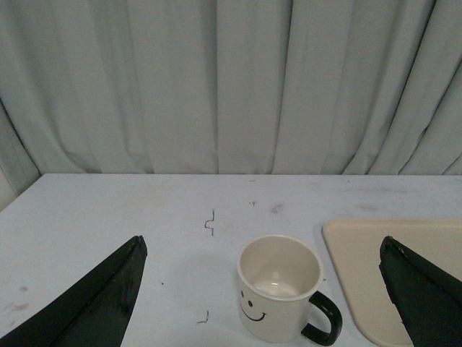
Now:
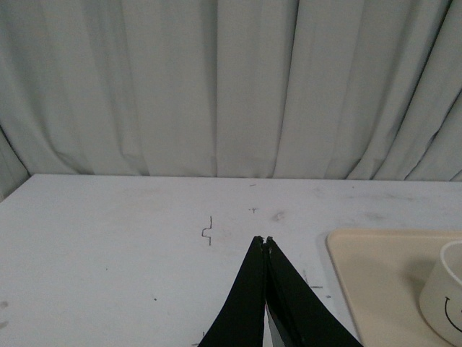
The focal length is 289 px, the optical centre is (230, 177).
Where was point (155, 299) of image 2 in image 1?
[162, 283]
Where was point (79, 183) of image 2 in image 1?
[87, 181]
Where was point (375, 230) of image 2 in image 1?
[369, 219]
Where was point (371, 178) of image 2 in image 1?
[366, 172]
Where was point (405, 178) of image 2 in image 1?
[398, 173]
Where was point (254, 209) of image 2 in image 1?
[254, 202]
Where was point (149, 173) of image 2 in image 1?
[153, 171]
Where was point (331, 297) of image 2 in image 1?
[326, 280]
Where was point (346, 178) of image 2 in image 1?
[341, 173]
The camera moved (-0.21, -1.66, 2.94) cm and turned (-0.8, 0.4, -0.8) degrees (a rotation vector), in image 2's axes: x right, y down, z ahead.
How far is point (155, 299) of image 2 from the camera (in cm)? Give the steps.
Same point in image 1: (162, 283)
Lens distortion: small
Without the rotation = (162, 283) rotated by (0.8, -0.4, 0.8) degrees = (159, 278)
Shift in y = 278 - 299 = -21 px
Pixels from centre = 278 - 177 = 101 px
Depth = (focal length * move down - pixels from centre * move ahead) / shift = (289 * (-1.66) - 101 * 2.94) / (-21) = (-479.74 - 296.94) / (-21) = -776.68 / (-21) = 37.0 cm
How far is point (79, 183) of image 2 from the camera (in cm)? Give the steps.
Same point in image 1: (87, 181)
Lens distortion: small
Without the rotation = (87, 181) rotated by (0.8, -0.4, 0.8) degrees = (84, 175)
Shift in y = 175 - 183 = -8 px, too small to triangulate
Depth by eye ≈ 59.4 cm
